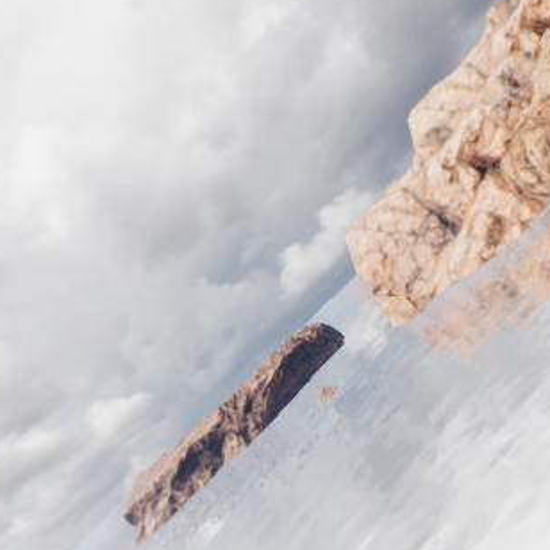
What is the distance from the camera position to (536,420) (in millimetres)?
54581

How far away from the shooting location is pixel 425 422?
252 ft

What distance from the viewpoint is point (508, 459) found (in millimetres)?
52613

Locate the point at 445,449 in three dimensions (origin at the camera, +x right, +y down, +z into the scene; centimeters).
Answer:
(2020, 2064, 6521)

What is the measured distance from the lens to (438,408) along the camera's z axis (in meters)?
77.8

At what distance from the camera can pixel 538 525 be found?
41.6 meters

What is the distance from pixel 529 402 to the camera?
58.7 metres

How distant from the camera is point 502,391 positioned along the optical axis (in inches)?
2599

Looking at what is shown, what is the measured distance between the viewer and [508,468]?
168ft

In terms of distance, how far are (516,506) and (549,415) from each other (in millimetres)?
11663

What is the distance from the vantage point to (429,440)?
70.9 m

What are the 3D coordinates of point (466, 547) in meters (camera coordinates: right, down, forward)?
(16.32, 23.11, 46.20)

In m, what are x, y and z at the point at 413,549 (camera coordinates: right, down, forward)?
(13.36, 26.34, 52.43)
